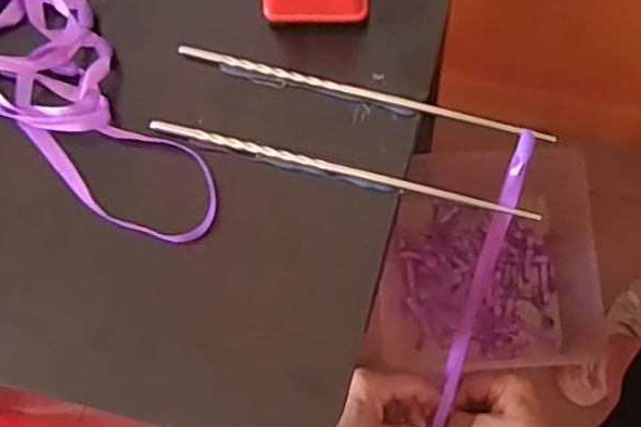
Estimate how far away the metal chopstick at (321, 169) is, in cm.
41.3
